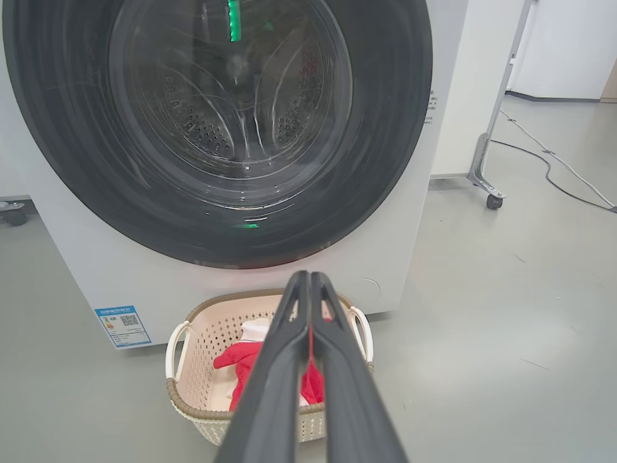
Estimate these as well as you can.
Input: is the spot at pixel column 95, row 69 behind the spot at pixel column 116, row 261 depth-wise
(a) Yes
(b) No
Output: (b) No
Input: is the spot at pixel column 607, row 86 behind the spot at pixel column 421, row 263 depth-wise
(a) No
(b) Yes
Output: (b) Yes
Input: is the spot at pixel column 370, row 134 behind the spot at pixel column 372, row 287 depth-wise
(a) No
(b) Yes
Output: (a) No
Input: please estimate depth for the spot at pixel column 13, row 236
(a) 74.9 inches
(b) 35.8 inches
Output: (b) 35.8 inches
